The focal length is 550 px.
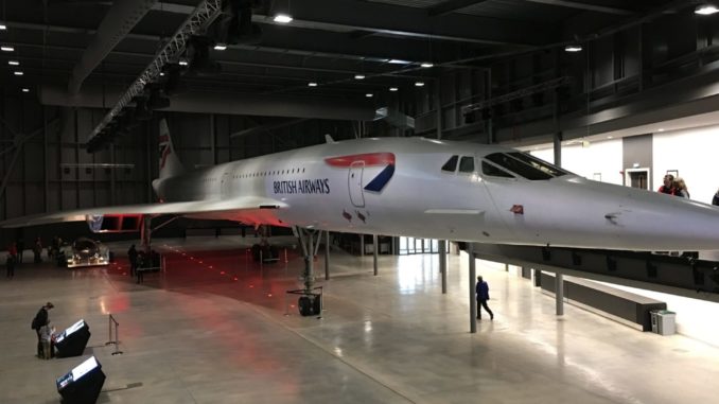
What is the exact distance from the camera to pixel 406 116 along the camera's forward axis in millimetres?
24047

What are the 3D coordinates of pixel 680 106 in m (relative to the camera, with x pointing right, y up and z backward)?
(6.63, 1.97, -11.39)

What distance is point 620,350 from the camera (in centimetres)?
1116

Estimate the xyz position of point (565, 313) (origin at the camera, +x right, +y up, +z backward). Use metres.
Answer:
(5.41, -2.92, -14.46)

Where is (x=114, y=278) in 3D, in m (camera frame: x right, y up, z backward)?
(-9.01, -2.80, -20.23)

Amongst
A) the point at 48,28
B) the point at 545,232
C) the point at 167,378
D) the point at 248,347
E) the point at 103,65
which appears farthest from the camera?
the point at 103,65

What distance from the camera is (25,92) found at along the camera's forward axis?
29703 mm

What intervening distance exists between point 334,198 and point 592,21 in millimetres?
8866

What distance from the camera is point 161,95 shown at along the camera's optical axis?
14.7 meters

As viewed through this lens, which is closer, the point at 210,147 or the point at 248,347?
the point at 248,347

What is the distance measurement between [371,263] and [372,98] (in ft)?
26.3

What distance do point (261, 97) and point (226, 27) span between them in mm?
14834

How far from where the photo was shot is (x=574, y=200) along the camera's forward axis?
7.45m

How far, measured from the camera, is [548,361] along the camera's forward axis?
34.1 ft

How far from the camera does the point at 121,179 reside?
3453cm

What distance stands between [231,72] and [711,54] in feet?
52.0

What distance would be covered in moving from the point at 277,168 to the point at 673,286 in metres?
9.85

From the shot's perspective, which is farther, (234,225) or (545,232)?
(234,225)

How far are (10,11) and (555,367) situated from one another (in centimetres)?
1413

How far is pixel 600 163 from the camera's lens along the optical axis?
1731 cm

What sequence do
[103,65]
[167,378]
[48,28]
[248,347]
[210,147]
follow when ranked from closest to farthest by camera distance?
[167,378] < [248,347] < [48,28] < [103,65] < [210,147]

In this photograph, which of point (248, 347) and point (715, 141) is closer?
point (248, 347)

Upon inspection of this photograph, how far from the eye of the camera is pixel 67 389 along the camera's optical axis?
25.1 ft
